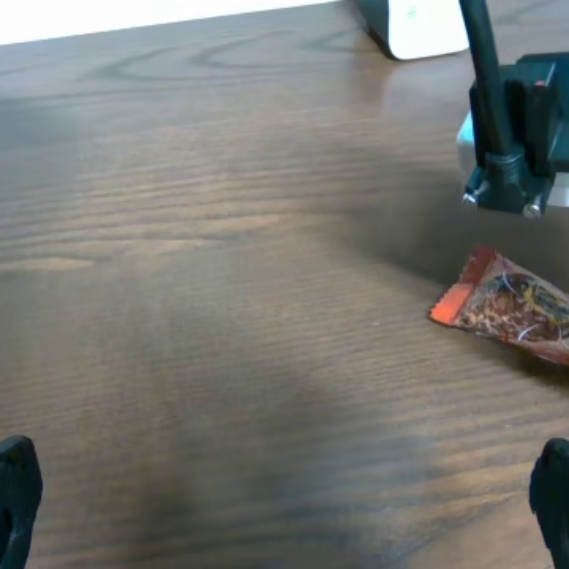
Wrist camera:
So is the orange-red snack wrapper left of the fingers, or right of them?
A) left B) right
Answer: B) right
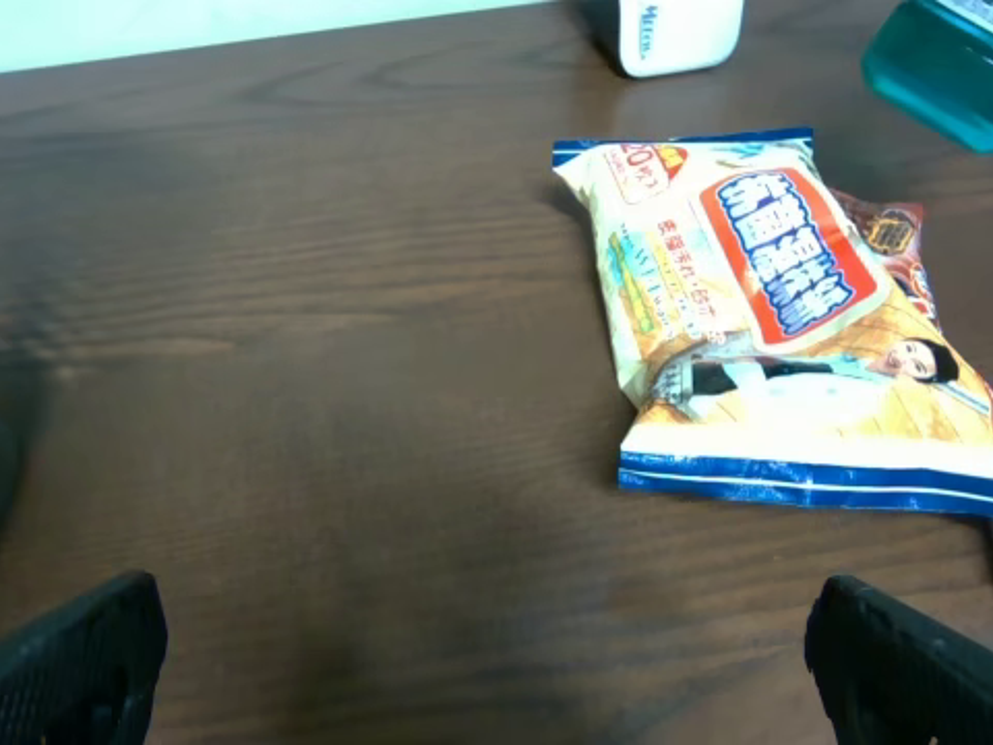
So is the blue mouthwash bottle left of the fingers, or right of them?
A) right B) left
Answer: A) right
